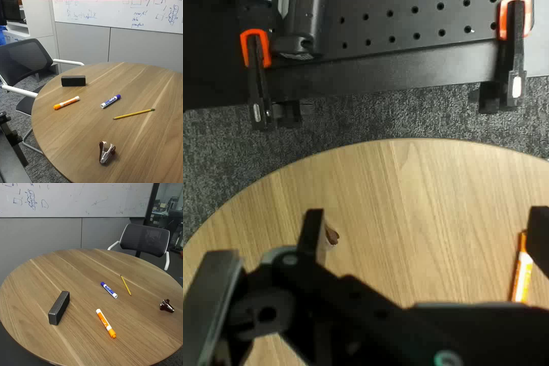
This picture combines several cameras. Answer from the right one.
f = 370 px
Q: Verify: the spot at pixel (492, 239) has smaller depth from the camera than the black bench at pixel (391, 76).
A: no
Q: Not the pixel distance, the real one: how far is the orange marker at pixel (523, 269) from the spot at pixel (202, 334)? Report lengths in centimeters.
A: 49.0 cm
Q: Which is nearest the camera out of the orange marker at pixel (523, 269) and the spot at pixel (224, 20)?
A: the spot at pixel (224, 20)
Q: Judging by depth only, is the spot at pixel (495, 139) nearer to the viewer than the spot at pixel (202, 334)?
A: no
